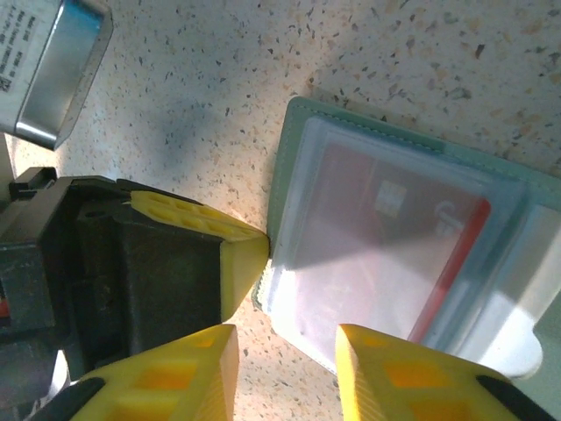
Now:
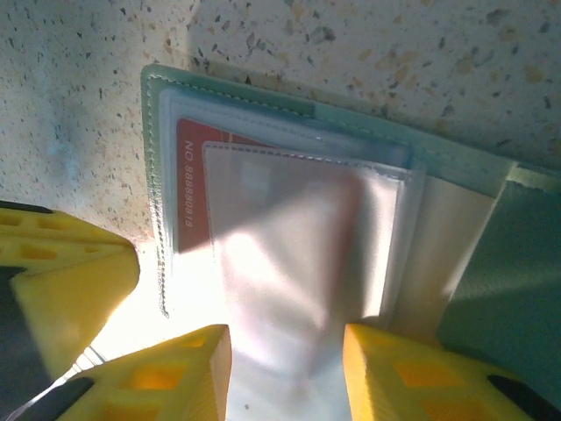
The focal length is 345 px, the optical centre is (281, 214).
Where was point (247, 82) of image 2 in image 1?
[383, 119]
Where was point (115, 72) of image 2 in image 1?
[248, 96]
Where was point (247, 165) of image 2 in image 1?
[383, 185]
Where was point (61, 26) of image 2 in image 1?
[201, 54]
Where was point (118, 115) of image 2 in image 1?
[242, 131]
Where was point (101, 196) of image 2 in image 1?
[201, 197]
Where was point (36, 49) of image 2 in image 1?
[167, 69]
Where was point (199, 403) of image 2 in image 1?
on the gripper
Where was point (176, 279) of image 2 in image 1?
[281, 274]
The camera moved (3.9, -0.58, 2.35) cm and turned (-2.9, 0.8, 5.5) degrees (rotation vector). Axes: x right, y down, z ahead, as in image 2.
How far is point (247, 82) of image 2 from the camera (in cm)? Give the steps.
In image 1: (383, 119)
Lens distortion: small
Corrected for the turn = (383, 119) rotated by (2.9, -0.8, -5.5) degrees = (369, 91)
Shift in x = 369 - 247 = 122 px
Pixels from centre = 369 - 281 = 88 px
Depth = (focal length · move right - pixels from centre · move ahead) / shift = (345 · 3.9 - 88 · 2.35) / 122 = (1345.5 - 206.8) / 122 = 1138.7 / 122 = 9.3 cm
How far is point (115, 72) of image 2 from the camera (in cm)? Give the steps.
In image 1: (248, 96)
Lens distortion: small
Corrected for the turn = (248, 96) rotated by (2.9, -0.8, -5.5) degrees = (230, 80)
Shift in x = 230 - 115 = 115 px
Pixels from centre = 230 - 281 = -51 px
Depth = (focal length · move right - pixels from centre · move ahead) / shift = (345 · 3.9 - (-51) · 2.35) / 115 = (1345.5 - (-119.85)) / 115 = 1465.35 / 115 = 12.7 cm
